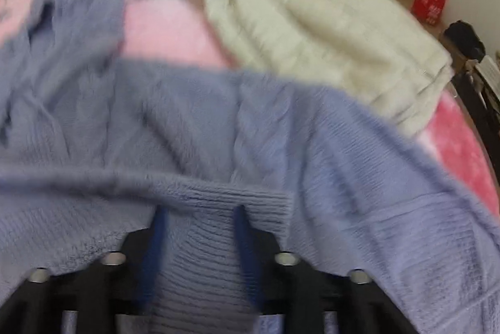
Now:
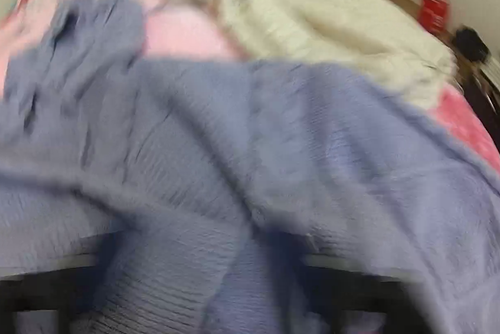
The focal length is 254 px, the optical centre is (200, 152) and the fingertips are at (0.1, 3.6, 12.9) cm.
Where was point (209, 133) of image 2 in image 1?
[186, 161]
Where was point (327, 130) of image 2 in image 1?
[310, 163]
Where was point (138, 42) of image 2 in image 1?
[116, 36]
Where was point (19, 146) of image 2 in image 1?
out of view
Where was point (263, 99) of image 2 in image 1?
[246, 123]
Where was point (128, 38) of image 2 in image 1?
[106, 31]
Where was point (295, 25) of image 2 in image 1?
[284, 23]
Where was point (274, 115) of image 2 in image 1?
[257, 143]
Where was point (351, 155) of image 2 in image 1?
[334, 191]
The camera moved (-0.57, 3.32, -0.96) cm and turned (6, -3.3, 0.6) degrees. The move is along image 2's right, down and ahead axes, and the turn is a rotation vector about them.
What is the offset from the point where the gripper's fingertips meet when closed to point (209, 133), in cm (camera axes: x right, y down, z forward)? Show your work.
Same point in image 1: (186, 161)
Lens distortion: small
Corrected for the turn = (186, 161) rotated by (-6, 3.3, -0.6) degrees = (201, 188)
Shift in y = 188 - 133 = 55 px
Pixels from centre = 188 - 152 = 36 px
Depth = (focal length * move down - pixels from centre * move ahead) / shift = (254 * 3.32 - 36 * (-0.96)) / 55 = (843.28 - (-34.56)) / 55 = 877.84 / 55 = 16.0 cm
Right of the camera = (x - centre x) * depth / focal length = (209 - 200) * 16.0 / 254 = 0.6 cm
Down from the camera = (y - centre y) * depth / focal length = (133 - 152) * 16.0 / 254 = -1.2 cm
From the fingertips = (right, down, depth) - fingertips = (0.6, -1.2, 16.0) - (0.1, 3.6, 12.9) = (0.5, -4.8, 3.1) cm
Between the fingers? no
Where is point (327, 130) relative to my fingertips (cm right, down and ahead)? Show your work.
Same point in image 1: (310, 163)
Lens distortion: significant, but it mostly cancels in the depth
Corrected for the turn = (310, 163) rotated by (-6, 3.3, -0.6) degrees = (329, 189)
Shift in y = 189 - 130 = 59 px
Pixels from centre = 189 - 152 = 37 px
Depth = (focal length * move down - pixels from centre * move ahead) / shift = (254 * 3.32 - 37 * (-0.96)) / 59 = (843.28 - (-35.52)) / 59 = 878.8 / 59 = 14.9 cm
Right of the camera: about 8.2 cm
Down from the camera: about -1.4 cm
From the fingertips = (right, down, depth) - fingertips = (8.2, -1.4, 14.9) - (0.1, 3.6, 12.9) = (8.1, -5.0, 2.0) cm
Between the fingers? no
